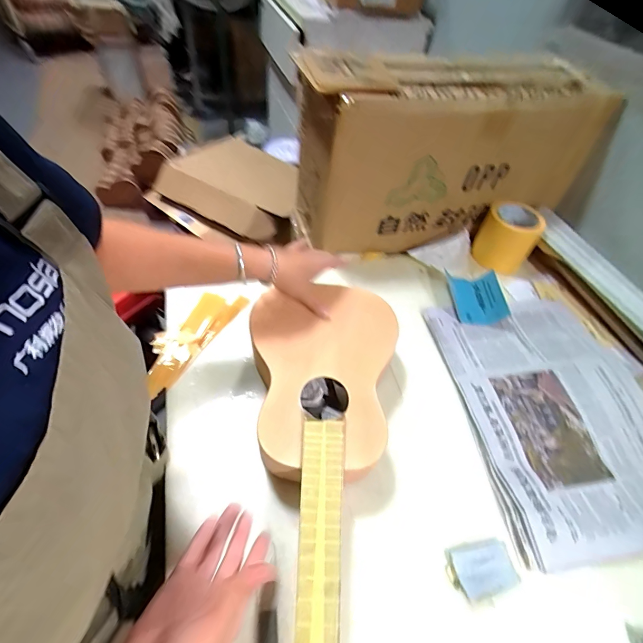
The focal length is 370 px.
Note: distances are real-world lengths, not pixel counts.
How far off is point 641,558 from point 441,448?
0.781 feet

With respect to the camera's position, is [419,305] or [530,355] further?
[419,305]

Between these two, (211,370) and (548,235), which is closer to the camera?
(211,370)

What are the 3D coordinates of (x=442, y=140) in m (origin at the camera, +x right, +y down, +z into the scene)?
(0.184, -0.275, 0.561)

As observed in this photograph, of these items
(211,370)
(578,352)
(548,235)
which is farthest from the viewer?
(548,235)

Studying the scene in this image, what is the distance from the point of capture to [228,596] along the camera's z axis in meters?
0.27

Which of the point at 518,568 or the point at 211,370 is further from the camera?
the point at 211,370

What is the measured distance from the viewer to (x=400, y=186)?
646mm

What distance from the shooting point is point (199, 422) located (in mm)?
511

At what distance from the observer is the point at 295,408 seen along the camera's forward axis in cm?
43.8

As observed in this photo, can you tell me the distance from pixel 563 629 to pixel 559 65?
0.80 meters

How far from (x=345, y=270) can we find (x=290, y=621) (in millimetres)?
540

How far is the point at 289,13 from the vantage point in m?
1.21

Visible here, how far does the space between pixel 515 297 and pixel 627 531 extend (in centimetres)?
39.9

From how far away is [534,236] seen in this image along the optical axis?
2.234ft

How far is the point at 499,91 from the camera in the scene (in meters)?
0.58

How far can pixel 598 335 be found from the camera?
64.0 centimetres

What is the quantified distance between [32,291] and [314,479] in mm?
303

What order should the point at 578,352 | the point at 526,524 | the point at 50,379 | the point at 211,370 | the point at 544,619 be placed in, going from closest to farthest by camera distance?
the point at 50,379 < the point at 544,619 < the point at 526,524 < the point at 211,370 < the point at 578,352

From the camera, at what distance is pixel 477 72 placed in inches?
25.63

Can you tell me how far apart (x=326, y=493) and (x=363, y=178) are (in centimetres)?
51.1

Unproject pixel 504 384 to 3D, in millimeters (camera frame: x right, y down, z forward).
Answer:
(272, 95, 546)

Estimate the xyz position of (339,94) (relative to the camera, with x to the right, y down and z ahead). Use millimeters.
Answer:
(25, -319, 520)
